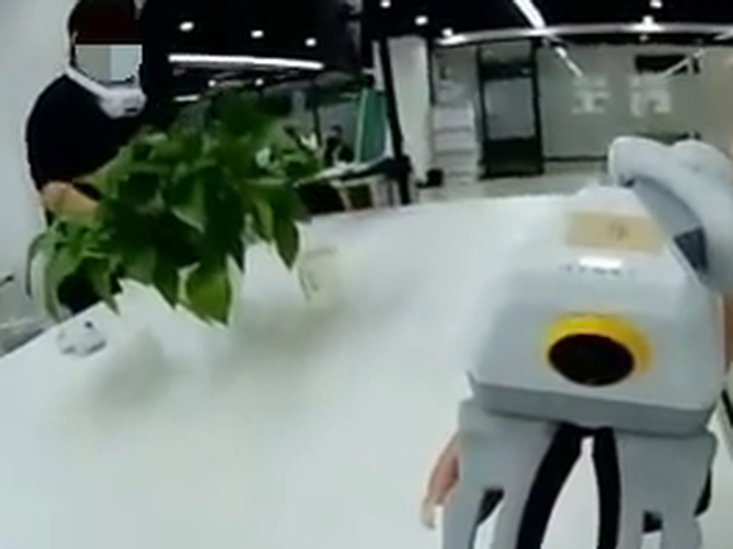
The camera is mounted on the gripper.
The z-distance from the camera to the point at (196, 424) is 58.2 centimeters.
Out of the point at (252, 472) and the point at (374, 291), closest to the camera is the point at (252, 472).
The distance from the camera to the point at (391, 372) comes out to 62.8 centimeters.
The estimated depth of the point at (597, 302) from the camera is 14.3 centimeters.
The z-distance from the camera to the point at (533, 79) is 553.8 centimeters.
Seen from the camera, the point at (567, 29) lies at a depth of 539.6 centimeters.
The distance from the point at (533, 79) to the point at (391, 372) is 555.6 centimeters.
